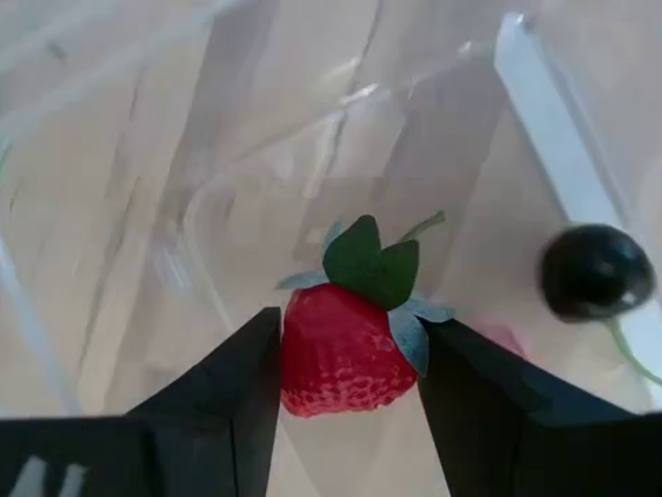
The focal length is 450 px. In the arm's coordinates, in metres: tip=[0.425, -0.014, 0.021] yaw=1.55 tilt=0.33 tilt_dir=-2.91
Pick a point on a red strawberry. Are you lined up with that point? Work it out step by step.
Red strawberry: at (338, 351)
Going straight down, the gripper lands at: (349, 326)
Error right in the image: about -0.003 m
Error up in the image: about -0.002 m
Image right, in the arm's axes = (cos(yaw), sin(yaw)) = (cos(1.55), sin(1.55)) = (0.021, 1.000)
Image up, in the arm's axes = (-sin(yaw), cos(yaw)) = (-1.000, 0.021)
Move = error right * image right + error up * image up = -0.003 * (0.021, 1.000) + (-0.002) * (-1.000, 0.021) = (0.002, -0.003) m
New position = tip + move = (0.425, -0.014) + (0.002, -0.003) = (0.427, -0.017) m
Length of the move = sqrt(0.002^2 + (-0.003)^2) = 0.004 m
Lined up (within 0.02 m)? 0.004 < 0.02, so yes
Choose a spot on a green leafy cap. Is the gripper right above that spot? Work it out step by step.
Green leafy cap: at (368, 262)
Going straight down, the gripper lands at: (349, 326)
Error right in the image: about 0.004 m
Error up in the image: about 0.015 m
Image right, in the arm's axes = (cos(yaw), sin(yaw)) = (cos(1.55), sin(1.55)) = (0.021, 1.000)
Image up, in the arm's axes = (-sin(yaw), cos(yaw)) = (-1.000, 0.021)
Move = error right * image right + error up * image up = 0.004 * (0.021, 1.000) + 0.015 * (-1.000, 0.021) = (-0.015, 0.004) m
New position = tip + move = (0.425, -0.014) + (-0.015, 0.004) = (0.410, -0.010) m
Length of the move = sqrt((-0.015)^2 + 0.004^2) = 0.016 m
Lined up (within 0.02 m)? 0.016 < 0.02, so yes
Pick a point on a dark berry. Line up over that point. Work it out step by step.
Dark berry: at (595, 271)
Going straight down, the gripper lands at: (349, 326)
Error right in the image: about 0.066 m
Error up in the image: about 0.011 m
Image right, in the arm's axes = (cos(yaw), sin(yaw)) = (cos(1.55), sin(1.55)) = (0.021, 1.000)
Image up, in the arm's axes = (-sin(yaw), cos(yaw)) = (-1.000, 0.021)
Move = error right * image right + error up * image up = 0.066 * (0.021, 1.000) + 0.011 * (-1.000, 0.021) = (-0.010, 0.066) m
New position = tip + move = (0.425, -0.014) + (-0.010, 0.066) = (0.415, 0.052) m
Length of the move = sqrt((-0.010)^2 + 0.066^2) = 0.067 m
Lined up already (within 0.02 m)? 0.067 >= 0.02, so no
